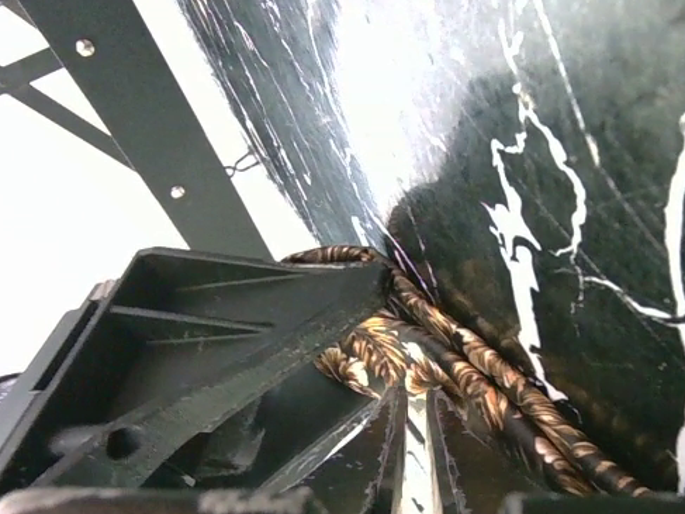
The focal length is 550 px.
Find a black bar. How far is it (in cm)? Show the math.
Position in the image: (121, 93)
Endpoints: (113, 137), (182, 90)
Size in the image = sqrt((182 - 113)^2 + (137 - 90)^2) = 83 px
Physical size ≈ 5.0 cm
Depth = focal length * physical size / size in the image = 550 * 5.0 / 83 = 33.1 cm
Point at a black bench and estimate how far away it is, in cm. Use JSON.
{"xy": [642, 192], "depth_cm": 5.4}
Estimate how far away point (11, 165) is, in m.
0.320
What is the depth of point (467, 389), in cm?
12.5
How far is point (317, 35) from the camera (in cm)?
11.8
